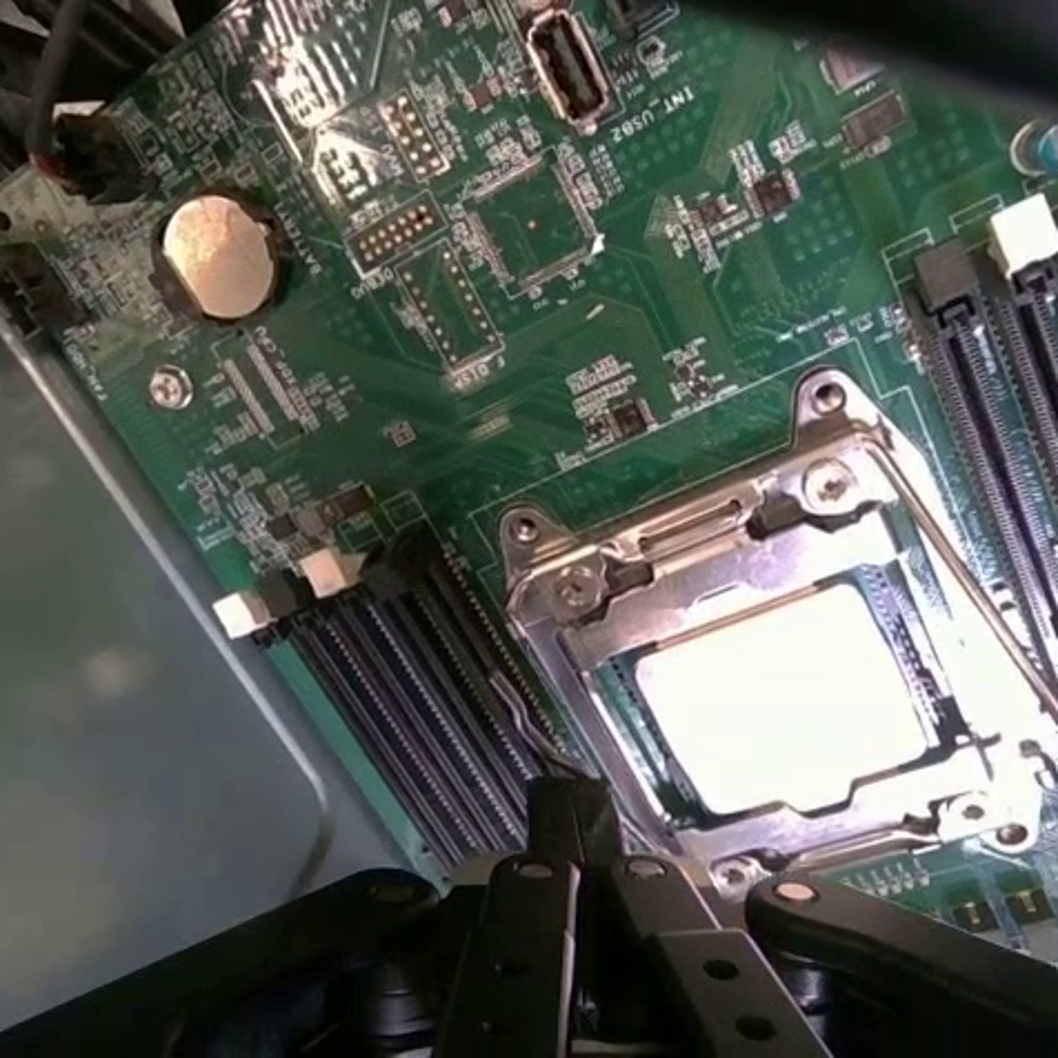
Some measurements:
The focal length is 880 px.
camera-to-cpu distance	6.1 inches.
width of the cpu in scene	1.7 inches.
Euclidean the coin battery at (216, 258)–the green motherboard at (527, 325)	2.1 inches.
